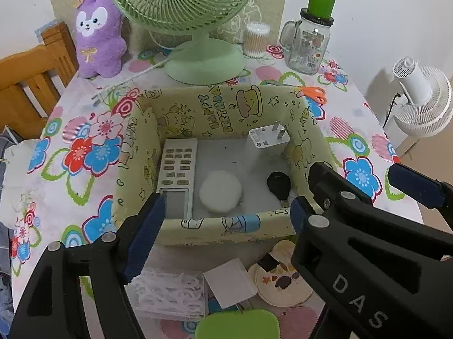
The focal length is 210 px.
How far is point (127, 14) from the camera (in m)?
0.256
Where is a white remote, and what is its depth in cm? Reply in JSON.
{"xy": [177, 176], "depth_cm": 24.2}
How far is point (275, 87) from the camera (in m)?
0.238
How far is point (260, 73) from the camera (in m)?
0.420
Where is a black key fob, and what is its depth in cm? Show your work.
Location: (278, 184)
Opposite edges: (268, 189), (291, 189)
Span in the image = 291 - 268 = 23 px
Real span ≈ 3.0 cm
Depth = focal length × real span / span in the image = 210 × 3.0 / 23 = 27.4 cm
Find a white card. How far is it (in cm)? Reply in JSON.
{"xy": [229, 283], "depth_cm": 17.2}
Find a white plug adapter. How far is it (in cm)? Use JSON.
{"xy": [269, 137], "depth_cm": 23.7}
